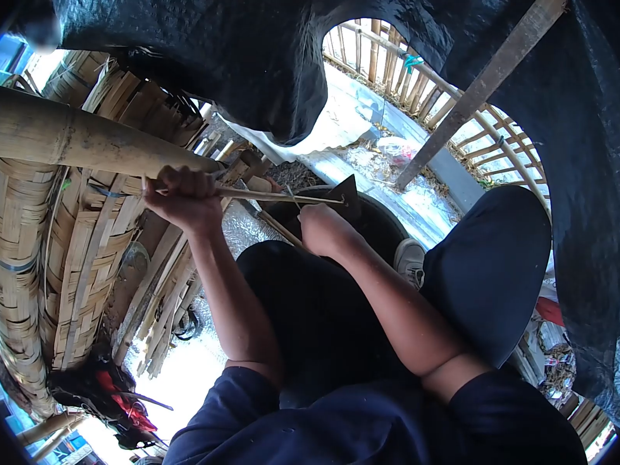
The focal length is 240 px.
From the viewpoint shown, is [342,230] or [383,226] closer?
[342,230]

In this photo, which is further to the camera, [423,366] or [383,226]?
[383,226]

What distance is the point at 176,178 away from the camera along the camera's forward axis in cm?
25.8

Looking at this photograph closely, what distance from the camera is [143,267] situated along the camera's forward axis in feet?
2.044

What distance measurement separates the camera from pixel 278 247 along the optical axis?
427mm

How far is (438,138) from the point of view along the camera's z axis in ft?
2.022

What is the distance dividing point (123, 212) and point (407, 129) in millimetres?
1155

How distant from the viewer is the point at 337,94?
3.519 feet

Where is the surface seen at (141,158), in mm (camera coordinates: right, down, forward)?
(-284, -120, 311)

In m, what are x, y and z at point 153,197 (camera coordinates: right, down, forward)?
(-0.191, -0.042, 0.242)

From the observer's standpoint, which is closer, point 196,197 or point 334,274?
point 196,197

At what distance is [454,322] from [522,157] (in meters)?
2.830

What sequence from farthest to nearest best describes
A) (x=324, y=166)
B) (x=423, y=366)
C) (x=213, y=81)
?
(x=324, y=166)
(x=213, y=81)
(x=423, y=366)

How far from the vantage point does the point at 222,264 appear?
1.057 feet

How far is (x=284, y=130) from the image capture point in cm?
69.7

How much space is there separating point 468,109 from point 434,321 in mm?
533

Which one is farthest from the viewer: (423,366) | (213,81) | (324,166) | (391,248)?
(324,166)

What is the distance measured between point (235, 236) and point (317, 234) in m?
0.295

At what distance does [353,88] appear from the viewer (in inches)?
39.67

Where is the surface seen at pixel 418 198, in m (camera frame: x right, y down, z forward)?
(0.507, -0.159, 1.024)

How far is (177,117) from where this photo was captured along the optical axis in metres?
0.407

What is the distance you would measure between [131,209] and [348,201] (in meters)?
0.577

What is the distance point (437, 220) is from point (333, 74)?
0.918 m
